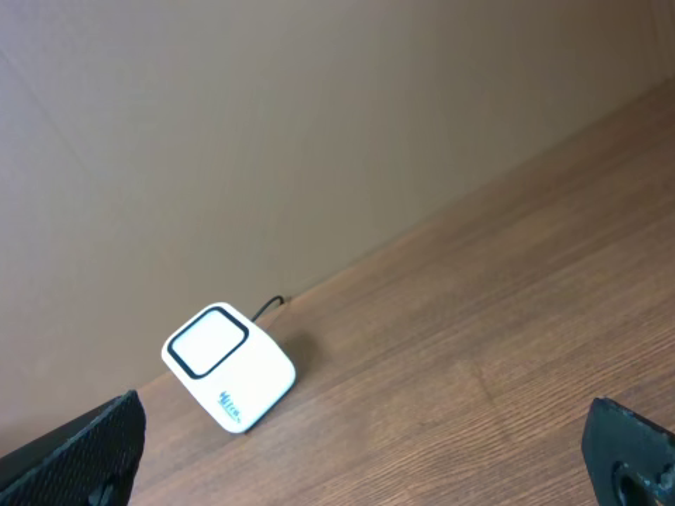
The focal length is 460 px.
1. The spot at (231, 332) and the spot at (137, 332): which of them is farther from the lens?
spot at (137, 332)
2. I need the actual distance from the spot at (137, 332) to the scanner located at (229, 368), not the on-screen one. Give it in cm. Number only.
28
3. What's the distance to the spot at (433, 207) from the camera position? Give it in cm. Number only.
63
